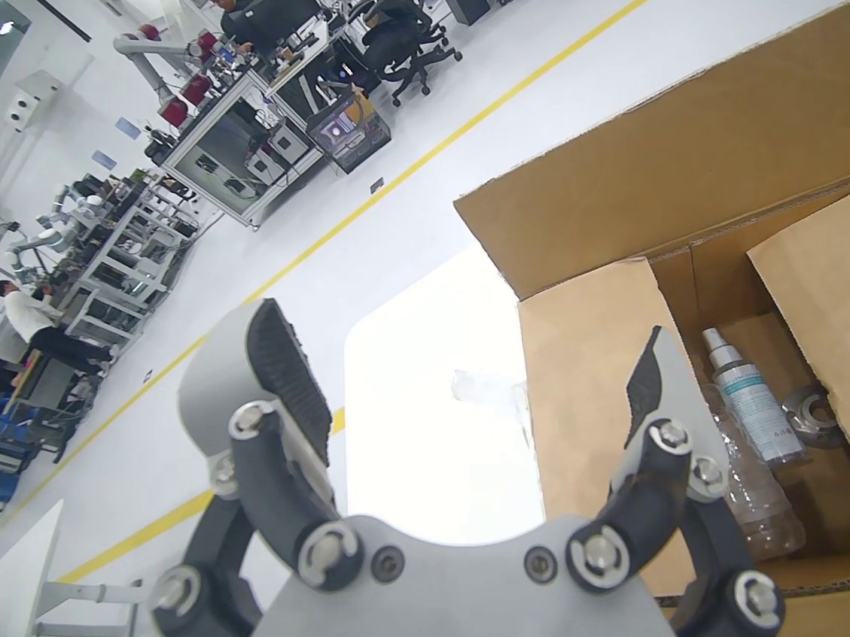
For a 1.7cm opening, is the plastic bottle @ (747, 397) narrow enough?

No.

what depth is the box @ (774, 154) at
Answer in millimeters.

About 253mm.

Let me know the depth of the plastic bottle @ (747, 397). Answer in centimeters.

About 32.2cm.

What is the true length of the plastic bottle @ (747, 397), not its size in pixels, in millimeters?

About 139mm.

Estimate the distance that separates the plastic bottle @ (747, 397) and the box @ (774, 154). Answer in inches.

About 8.3in.

